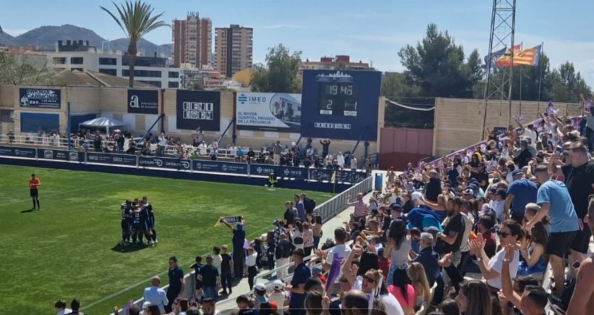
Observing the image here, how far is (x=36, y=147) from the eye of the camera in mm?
46906

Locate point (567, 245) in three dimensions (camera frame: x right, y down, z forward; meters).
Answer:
(2.95, 0.96, 7.64)

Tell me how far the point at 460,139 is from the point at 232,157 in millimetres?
13750

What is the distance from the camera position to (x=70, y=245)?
72.0 ft

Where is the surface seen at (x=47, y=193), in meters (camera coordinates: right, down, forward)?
(-11.39, 1.65, 31.89)

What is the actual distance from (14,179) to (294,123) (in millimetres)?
16667

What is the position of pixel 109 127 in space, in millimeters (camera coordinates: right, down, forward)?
(-12942, -2086, 48312)

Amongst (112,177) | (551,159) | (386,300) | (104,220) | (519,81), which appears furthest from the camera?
(519,81)

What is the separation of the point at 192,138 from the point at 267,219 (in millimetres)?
20768

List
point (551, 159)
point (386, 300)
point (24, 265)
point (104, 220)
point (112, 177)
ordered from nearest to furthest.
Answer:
point (386, 300) < point (551, 159) < point (24, 265) < point (104, 220) < point (112, 177)

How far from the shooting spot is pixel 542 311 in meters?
5.10

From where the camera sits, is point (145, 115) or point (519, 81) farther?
point (519, 81)

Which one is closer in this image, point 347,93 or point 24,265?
point 24,265

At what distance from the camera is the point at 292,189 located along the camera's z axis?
34.8 meters

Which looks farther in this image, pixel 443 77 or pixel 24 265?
pixel 443 77

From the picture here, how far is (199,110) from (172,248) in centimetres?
2588

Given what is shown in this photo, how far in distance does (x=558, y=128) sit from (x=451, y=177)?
314 centimetres

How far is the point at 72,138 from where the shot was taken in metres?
46.0

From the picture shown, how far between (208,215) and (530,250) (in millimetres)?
20928

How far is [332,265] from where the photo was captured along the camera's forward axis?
9.13m

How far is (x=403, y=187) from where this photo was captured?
71.1 ft

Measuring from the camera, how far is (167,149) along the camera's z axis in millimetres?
43250

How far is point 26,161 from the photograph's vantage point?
41.6m
